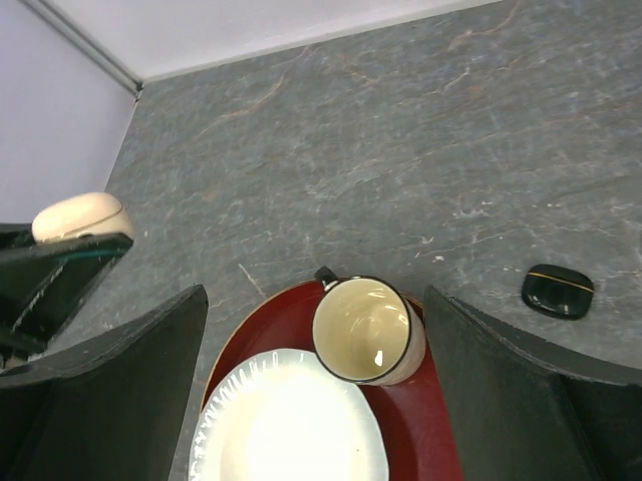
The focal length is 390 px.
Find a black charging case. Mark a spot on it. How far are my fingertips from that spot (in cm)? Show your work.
Where the fingertips would meet: pixel (314, 296), depth ≈ 14.9 cm
Black charging case: pixel (558, 291), depth ≈ 33.4 cm
Ahead = object depth − fingertip depth = 33.4 − 14.9 = 18.5 cm
Right of the fingertips ≈ 20.7 cm
Down from the fingertips ≈ 2.2 cm
Total distance = √(ahead² + right² + down²) = √(18.5² + 20.7² + 2.2²) = 27.8 cm
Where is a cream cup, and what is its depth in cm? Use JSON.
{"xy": [367, 329], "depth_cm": 40.1}
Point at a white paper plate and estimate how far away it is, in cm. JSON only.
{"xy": [286, 421], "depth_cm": 39.6}
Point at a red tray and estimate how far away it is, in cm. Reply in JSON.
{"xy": [420, 431], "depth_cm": 35.5}
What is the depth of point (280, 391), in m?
0.401
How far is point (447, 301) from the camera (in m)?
0.124
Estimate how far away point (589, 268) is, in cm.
34.9
